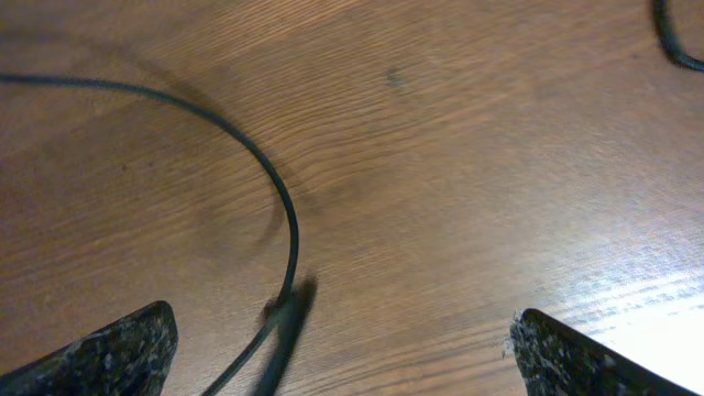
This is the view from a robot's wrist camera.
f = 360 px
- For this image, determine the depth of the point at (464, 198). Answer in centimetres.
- The depth is 24.1 cm.
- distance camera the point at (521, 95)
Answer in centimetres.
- Roughly 23.2 cm from the viewpoint.
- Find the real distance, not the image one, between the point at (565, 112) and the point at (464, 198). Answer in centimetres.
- I get 8.5 cm.
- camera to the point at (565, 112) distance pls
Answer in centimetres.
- 23.1 cm.
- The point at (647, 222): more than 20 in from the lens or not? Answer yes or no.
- No
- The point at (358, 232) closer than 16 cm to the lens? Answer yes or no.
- No
